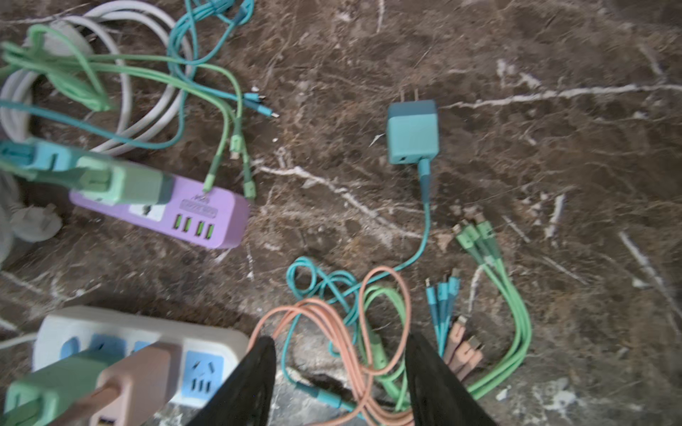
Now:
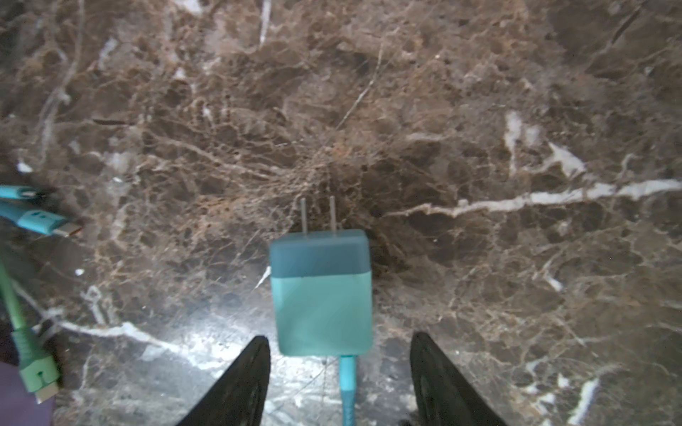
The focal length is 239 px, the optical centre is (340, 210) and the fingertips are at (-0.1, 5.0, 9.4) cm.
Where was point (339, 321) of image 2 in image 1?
[421, 136]
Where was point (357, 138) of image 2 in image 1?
[423, 72]
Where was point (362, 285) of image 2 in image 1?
[433, 119]
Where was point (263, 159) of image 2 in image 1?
[376, 83]
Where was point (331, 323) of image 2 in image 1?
[416, 137]
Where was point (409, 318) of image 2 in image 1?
[453, 161]
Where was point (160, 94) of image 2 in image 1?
[327, 55]
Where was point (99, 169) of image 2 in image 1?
[292, 89]
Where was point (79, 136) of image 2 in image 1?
[284, 74]
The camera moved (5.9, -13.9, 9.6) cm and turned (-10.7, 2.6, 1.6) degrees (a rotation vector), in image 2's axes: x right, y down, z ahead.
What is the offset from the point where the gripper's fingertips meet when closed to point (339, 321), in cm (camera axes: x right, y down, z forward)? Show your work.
Same point in image 1: (421, 136)
Lens distortion: small
Corrected for the turn = (421, 136) rotated by (10.7, -2.6, -1.6) degrees = (412, 83)
Shift in y = 83 - 321 = -238 px
Pixels from centre = 83 - 210 = -127 px
Depth = (focal length · move down - pixels from centre · move ahead) / shift = (239 · (-13.9) - (-127) · 9.6) / (-238) = (-3322.1 - (-1219.2)) / (-238) = -2102.9 / (-238) = 8.8 cm
Right of the camera ≈ -0.1 cm
Down from the camera ≈ 3.8 cm
Offset = (right, down, depth) - fingertips = (-0.1, 3.8, 8.8) - (-0.1, 5.0, 9.4) = (0.0, -1.2, -0.6) cm
Would closing now pinch that exact spot? maybe
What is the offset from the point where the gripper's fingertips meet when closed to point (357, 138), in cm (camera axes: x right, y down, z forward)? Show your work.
Same point in image 1: (423, 72)
Lens distortion: small, but non-square pixels can throw off triangulation
Depth by eye ≈ 11.5 cm
Right of the camera ≈ 0.8 cm
Down from the camera ≈ -3.2 cm
Offset = (right, down, depth) - fingertips = (0.8, -3.2, 11.5) - (-0.1, 5.0, 9.4) = (0.9, -8.2, 2.1) cm
Would closing now pinch that exact spot? no
